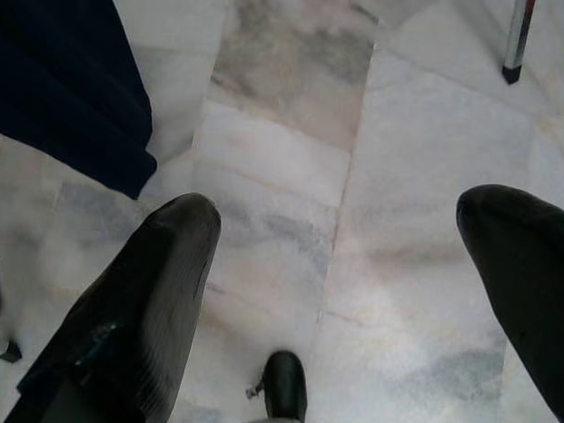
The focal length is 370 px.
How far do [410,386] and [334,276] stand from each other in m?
0.22

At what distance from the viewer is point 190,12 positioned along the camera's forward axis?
0.78 m

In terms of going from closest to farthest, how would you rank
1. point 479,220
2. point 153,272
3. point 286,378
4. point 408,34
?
point 153,272, point 479,220, point 286,378, point 408,34

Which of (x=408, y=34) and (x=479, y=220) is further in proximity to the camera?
(x=408, y=34)

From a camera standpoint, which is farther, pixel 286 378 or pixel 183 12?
pixel 183 12

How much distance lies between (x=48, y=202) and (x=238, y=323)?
1.440 ft

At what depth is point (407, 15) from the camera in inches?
29.24

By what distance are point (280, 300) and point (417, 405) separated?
28.5cm

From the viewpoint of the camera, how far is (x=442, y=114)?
0.70 meters

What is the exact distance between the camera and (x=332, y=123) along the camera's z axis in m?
0.70

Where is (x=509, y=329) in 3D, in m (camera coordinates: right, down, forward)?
(0.051, 0.027, 0.083)

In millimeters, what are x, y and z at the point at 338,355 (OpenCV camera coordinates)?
(96, 245, 629)

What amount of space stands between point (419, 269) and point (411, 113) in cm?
29.5

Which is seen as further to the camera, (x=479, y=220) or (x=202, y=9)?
(x=202, y=9)

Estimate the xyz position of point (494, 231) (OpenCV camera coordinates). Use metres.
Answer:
(0.049, 0.004, 0.084)

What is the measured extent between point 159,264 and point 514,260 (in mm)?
72

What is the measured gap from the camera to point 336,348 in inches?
24.85

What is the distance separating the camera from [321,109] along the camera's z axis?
712 millimetres

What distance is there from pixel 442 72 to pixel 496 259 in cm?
74.1

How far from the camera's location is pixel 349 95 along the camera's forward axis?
0.71 m

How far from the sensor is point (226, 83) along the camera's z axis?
0.73 meters

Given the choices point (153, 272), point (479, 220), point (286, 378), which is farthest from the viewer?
point (286, 378)

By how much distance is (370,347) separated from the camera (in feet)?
2.07
